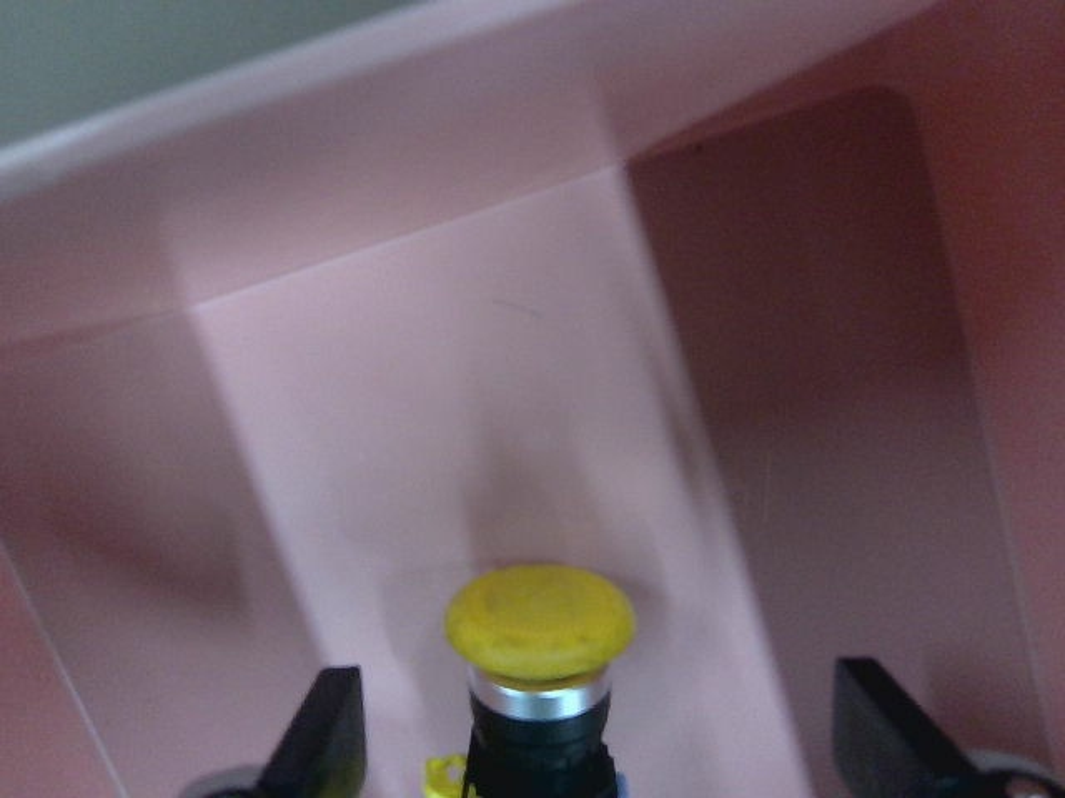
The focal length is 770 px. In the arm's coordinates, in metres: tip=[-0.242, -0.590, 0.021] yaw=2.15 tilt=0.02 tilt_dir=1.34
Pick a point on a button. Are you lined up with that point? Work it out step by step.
Button: pixel (536, 640)
Spot straight below the gripper: (593, 679)
Gap right in the image ≈ -0.011 m
Gap up in the image ≈ 0.016 m
Image right, in the arm's axes = (cos(yaw), sin(yaw)) = (cos(2.15), sin(2.15)) = (-0.547, 0.837)
Image up, in the arm's axes = (-sin(yaw), cos(yaw)) = (-0.837, -0.547)
Move = gap right × image right + gap up × image up = -0.011 × (-0.547, 0.837) + 0.016 × (-0.837, -0.547) = (-0.007, -0.018) m
Target = tip + move = (-0.242, -0.590) + (-0.007, -0.018) = (-0.249, -0.608) m
Distance to move = √((-0.007)² + (-0.018)²) = 0.019 m
Lined up (within 0.02 m)? 0.019 < 0.02, so yes
